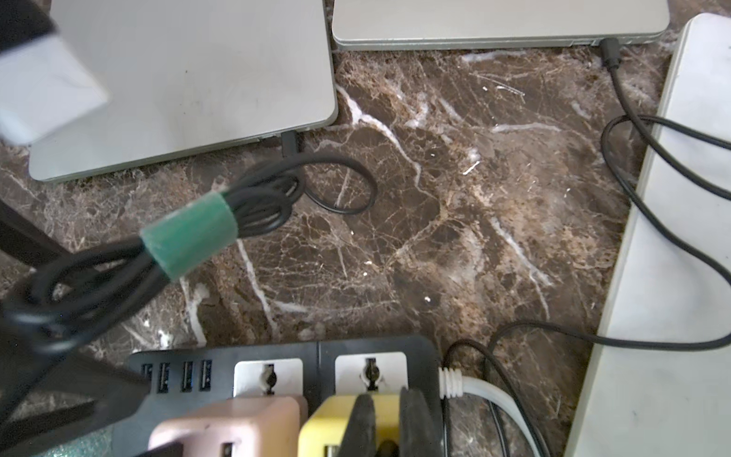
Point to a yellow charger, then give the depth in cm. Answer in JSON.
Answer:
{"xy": [325, 432], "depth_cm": 9.9}

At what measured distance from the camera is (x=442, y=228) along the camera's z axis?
18.5 centimetres

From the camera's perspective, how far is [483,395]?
0.152 m

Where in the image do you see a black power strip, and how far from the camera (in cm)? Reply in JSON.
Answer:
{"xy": [321, 354], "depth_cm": 15.0}

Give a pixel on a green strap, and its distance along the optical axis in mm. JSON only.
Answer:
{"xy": [190, 235], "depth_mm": 80}

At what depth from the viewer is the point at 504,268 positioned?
0.571 ft

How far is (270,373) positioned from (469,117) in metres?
0.178

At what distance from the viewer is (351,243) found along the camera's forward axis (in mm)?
191

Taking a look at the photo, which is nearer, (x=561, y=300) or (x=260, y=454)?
(x=260, y=454)

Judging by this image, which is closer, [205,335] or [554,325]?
[554,325]

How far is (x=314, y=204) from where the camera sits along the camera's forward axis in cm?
20.1

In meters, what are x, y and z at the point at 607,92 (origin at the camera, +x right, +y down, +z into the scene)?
(0.153, -0.080, 0.187)

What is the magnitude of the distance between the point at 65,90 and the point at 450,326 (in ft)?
0.588

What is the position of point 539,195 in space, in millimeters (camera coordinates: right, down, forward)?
(104, -18, 180)

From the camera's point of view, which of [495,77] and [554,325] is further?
[495,77]

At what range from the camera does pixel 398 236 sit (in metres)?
0.188

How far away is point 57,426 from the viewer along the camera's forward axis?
121 millimetres

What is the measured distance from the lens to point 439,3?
204mm

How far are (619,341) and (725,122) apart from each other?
13.1 cm

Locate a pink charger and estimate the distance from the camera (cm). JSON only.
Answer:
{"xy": [228, 446], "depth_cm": 10.7}

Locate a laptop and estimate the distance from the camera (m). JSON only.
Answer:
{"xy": [194, 58], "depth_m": 0.225}

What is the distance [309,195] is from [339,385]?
4.15 inches
